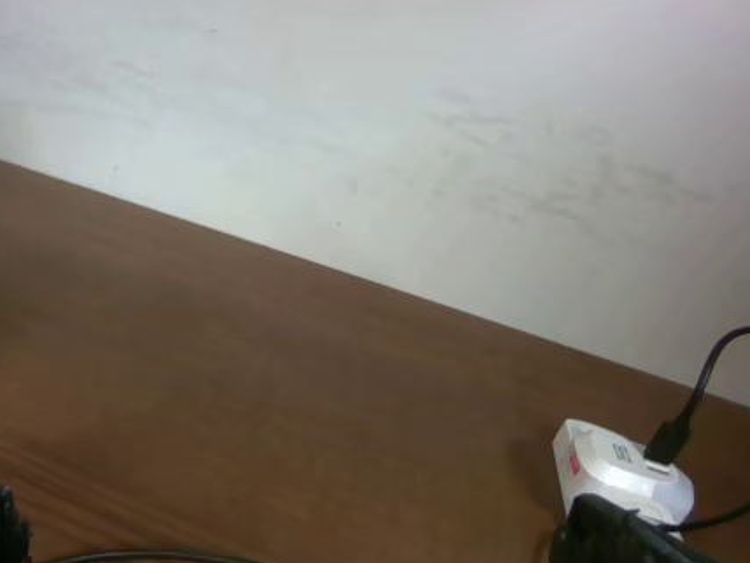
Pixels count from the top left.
> Estimate the camera's range to the white adapter seen at <603, 465>. (Unit: cm) A rough figure will do. Number only.
34
> Must the end effector translate rightward to align with the white adapter seen at <603, 465>?
yes
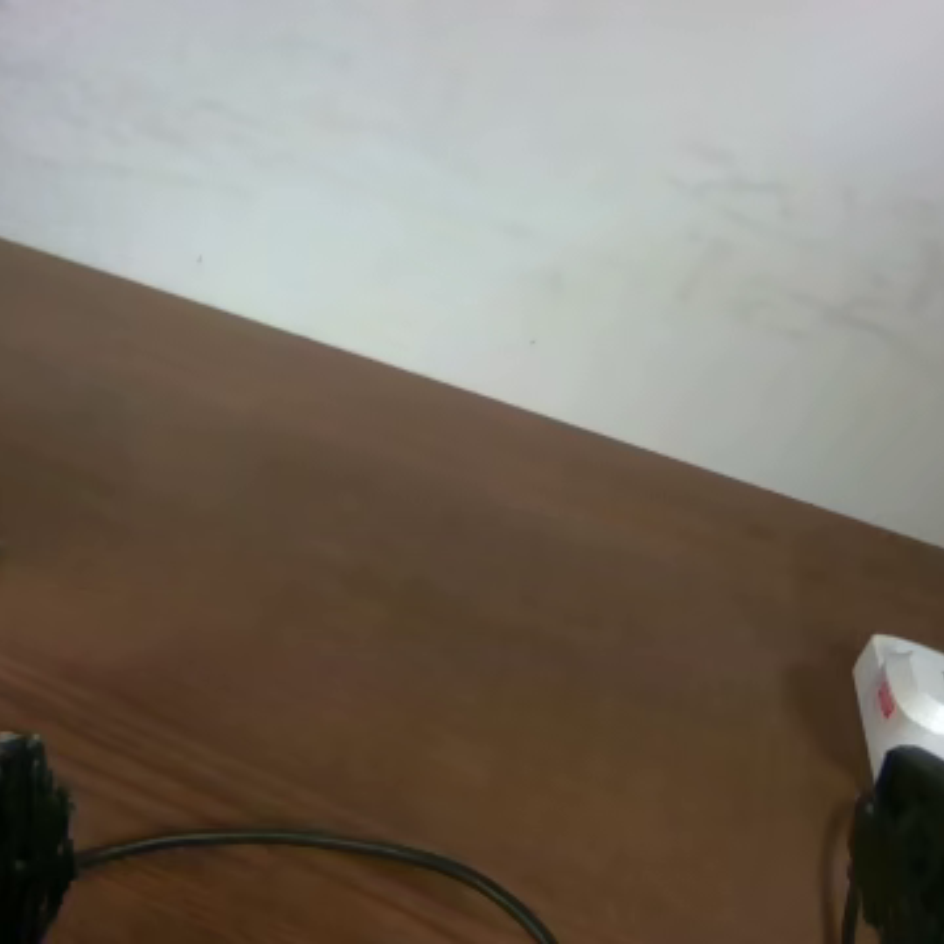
> Estimate the camera's range to the white adapter seen at <929, 704>. (Unit: cm) A rough figure will do. Number only.
34
> Must the end effector translate rightward to align with the white adapter seen at <929, 704>?
yes
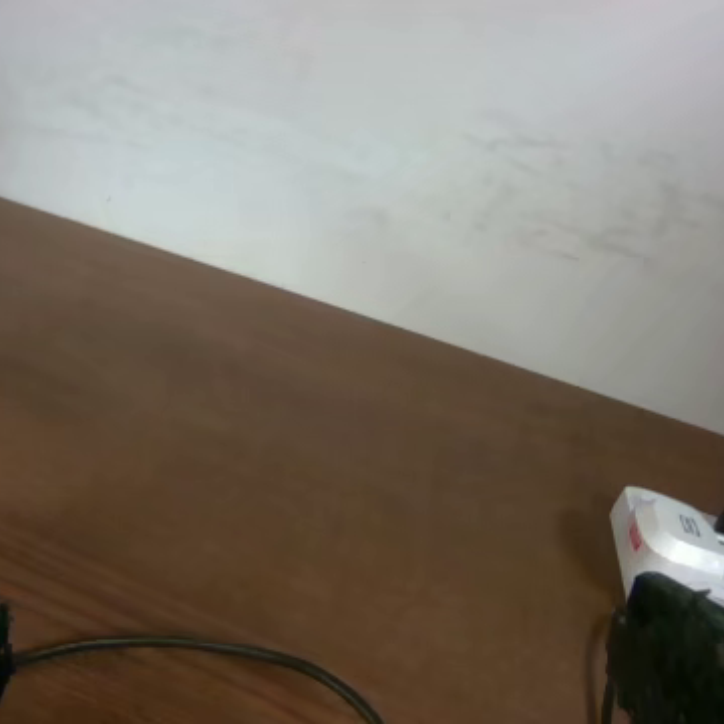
> Estimate the camera's range to the white adapter seen at <668, 539>. (Unit: cm) A rough figure will do. Number only.
34
> Must the end effector translate rightward to align with the white adapter seen at <668, 539>?
yes
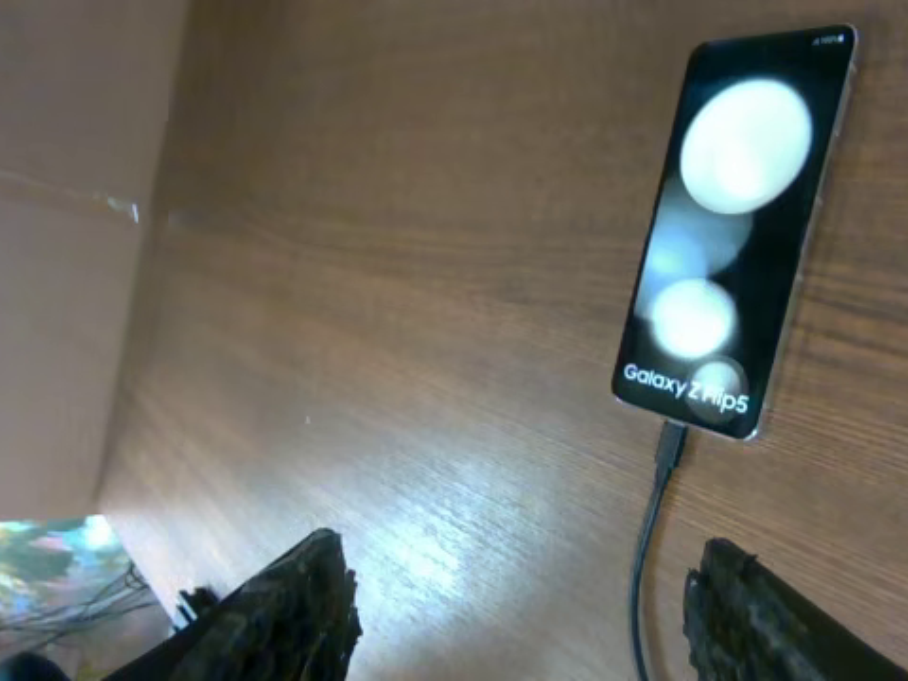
> Estimate the camera's range to the phone seen at <765, 84>. (Unit: cm) A rough figure will do. Number only.
25
> Must the end effector translate rightward to align with the phone seen at <765, 84>?
yes
